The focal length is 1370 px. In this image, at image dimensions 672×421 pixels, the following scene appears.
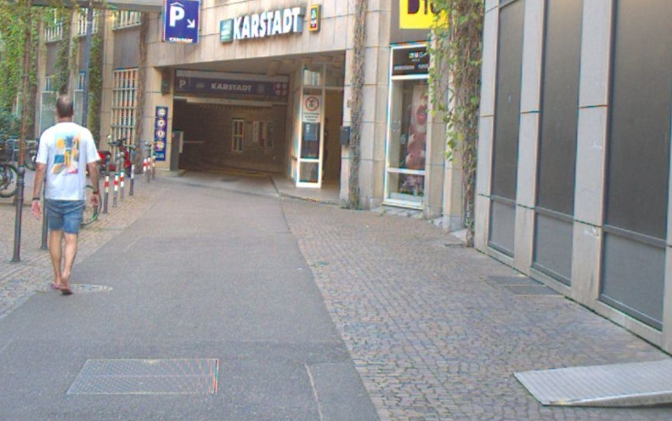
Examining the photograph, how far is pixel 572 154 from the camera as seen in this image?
13.8m

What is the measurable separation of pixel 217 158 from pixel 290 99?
891 cm

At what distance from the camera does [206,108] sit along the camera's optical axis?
52585 millimetres

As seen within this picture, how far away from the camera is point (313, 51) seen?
104 ft

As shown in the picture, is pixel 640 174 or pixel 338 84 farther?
pixel 338 84

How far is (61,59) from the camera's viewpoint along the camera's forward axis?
171ft

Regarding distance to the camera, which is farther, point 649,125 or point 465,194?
point 465,194

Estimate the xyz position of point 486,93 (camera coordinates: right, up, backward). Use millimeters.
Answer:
(2056, 1519, -18913)

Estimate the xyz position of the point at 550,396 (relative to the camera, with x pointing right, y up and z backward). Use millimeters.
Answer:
(1260, -1045, -8307)

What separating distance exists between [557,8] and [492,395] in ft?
23.9

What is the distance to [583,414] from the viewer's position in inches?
309

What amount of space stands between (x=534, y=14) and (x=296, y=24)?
54.4ft

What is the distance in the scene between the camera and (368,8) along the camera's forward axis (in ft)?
94.5

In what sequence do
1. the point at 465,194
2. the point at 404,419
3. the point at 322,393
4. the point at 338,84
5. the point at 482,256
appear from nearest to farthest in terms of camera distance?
the point at 404,419 < the point at 322,393 < the point at 482,256 < the point at 465,194 < the point at 338,84

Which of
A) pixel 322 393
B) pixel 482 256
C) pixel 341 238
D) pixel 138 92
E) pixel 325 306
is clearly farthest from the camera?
pixel 138 92

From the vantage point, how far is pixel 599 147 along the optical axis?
1250cm

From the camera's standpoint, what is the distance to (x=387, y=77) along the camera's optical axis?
28.5 metres

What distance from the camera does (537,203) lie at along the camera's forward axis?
1523 cm

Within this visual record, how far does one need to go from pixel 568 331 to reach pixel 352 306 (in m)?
2.12

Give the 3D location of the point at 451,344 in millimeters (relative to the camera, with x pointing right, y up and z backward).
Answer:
(835, -923, -10174)

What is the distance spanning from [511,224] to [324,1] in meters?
14.8

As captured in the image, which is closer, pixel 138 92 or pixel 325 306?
pixel 325 306

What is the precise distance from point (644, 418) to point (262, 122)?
39948 millimetres
